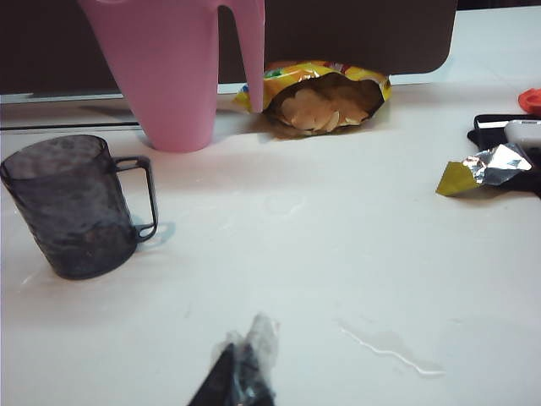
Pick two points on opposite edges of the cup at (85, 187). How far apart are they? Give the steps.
Actual size ≈ 11.6 cm
Endpoints: (57, 137), (126, 260)
Apparent size = √((126 - 57)² + (260 - 137)²) = 141 px
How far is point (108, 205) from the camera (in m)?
0.294
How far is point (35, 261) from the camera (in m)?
0.346
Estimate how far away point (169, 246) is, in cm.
34.9
